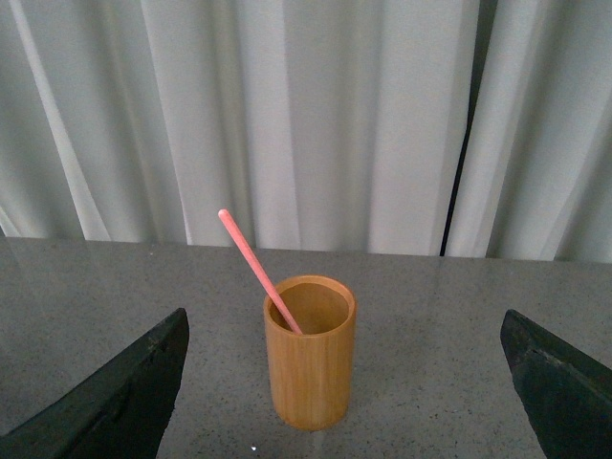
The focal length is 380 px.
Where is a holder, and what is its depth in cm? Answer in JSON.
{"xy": [308, 355], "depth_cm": 30.4}
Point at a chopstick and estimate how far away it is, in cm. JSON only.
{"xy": [256, 269], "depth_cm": 32.0}
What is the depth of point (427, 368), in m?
0.42
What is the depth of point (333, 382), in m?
0.33
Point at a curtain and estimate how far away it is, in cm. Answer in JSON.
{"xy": [316, 115], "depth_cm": 52.1}
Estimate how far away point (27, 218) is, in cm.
67.9
